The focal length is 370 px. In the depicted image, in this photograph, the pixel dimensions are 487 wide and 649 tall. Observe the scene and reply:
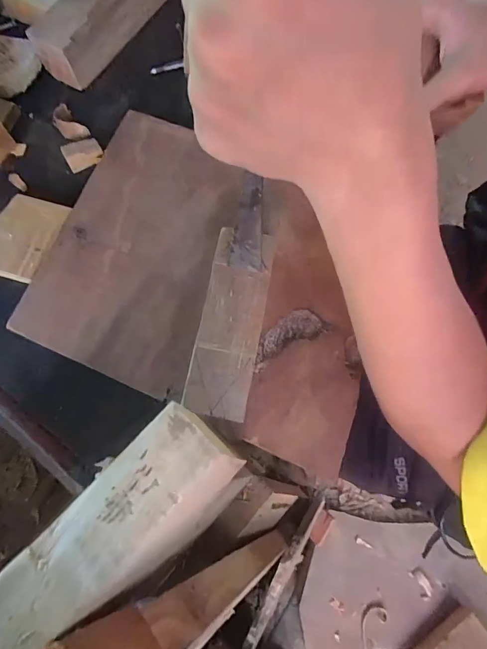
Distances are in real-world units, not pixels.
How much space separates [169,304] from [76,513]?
150 millimetres

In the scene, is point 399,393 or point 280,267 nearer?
point 399,393

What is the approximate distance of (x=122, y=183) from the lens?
311 mm

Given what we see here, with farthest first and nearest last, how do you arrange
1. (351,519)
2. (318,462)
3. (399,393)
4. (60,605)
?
1. (351,519)
2. (318,462)
3. (399,393)
4. (60,605)

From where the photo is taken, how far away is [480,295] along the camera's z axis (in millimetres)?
430

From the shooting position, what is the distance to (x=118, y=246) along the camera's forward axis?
296mm

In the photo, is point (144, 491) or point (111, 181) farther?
point (111, 181)

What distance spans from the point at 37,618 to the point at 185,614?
0.121 meters

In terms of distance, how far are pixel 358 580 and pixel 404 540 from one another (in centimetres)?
14.2

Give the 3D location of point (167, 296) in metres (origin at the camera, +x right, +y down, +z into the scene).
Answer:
(-0.058, -0.021, 0.281)

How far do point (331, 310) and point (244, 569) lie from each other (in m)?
0.521

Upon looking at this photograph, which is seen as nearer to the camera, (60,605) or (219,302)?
(60,605)

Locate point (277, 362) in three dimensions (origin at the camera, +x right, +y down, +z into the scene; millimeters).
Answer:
(25, 28, 272)

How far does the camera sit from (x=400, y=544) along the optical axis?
2.831 ft

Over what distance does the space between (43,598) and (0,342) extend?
206 millimetres

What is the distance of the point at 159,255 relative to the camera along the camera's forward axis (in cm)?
29.3

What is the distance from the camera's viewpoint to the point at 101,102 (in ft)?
1.187

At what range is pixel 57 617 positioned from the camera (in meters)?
0.157

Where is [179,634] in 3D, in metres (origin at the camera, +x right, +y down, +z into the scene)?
(-0.039, 0.186, 0.222)

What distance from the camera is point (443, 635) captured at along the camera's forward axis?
0.807 m

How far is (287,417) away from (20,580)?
0.169 metres

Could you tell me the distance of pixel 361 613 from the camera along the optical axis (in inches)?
32.44

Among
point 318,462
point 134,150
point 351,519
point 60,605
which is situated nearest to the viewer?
point 60,605
